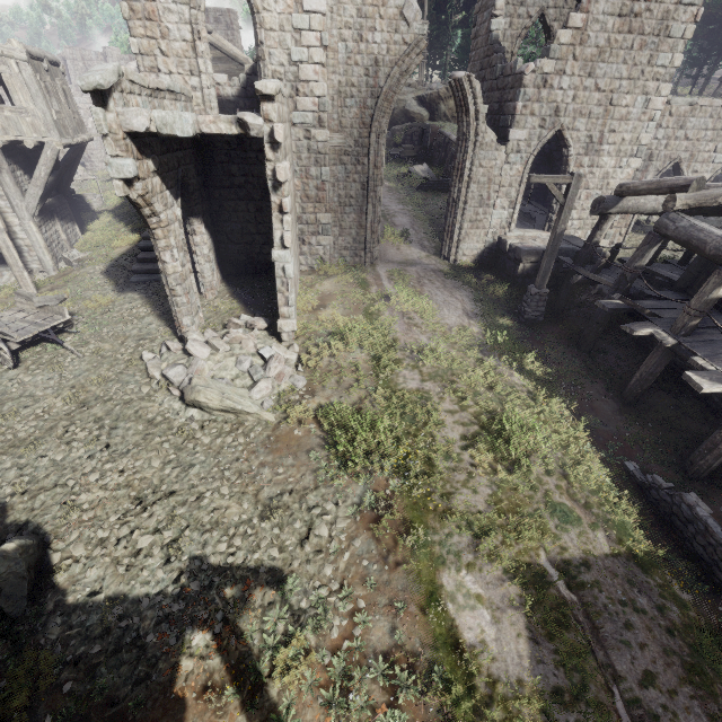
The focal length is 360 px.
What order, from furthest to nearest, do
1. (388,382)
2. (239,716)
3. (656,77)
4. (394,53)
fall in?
(656,77) > (394,53) > (388,382) > (239,716)

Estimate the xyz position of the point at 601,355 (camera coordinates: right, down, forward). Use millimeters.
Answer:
(7834, -165, 11742)

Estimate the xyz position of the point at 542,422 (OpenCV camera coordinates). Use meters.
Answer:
(4.20, 1.43, 8.38)

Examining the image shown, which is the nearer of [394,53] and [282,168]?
[282,168]

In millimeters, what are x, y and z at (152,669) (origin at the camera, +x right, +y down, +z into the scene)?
(-3063, 4541, 5312)

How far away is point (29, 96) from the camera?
532 inches

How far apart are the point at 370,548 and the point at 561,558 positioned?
3.51 meters

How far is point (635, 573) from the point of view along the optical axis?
6.48m

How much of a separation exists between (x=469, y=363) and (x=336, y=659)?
797 centimetres

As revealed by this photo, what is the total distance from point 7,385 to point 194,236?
6.93 meters

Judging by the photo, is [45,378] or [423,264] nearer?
[45,378]

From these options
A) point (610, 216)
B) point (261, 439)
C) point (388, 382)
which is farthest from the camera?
point (610, 216)

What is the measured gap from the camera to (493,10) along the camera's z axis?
14.9m

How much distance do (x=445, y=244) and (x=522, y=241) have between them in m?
3.25

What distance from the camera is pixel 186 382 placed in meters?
9.32

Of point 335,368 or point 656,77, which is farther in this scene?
point 656,77

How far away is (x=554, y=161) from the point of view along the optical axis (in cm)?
1881

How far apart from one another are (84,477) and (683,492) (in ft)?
40.5

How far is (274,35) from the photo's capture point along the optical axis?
11.4m

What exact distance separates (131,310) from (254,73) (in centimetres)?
1192

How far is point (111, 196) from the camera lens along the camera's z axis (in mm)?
26969

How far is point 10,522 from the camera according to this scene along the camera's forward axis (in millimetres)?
6996

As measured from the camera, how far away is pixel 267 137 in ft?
28.9
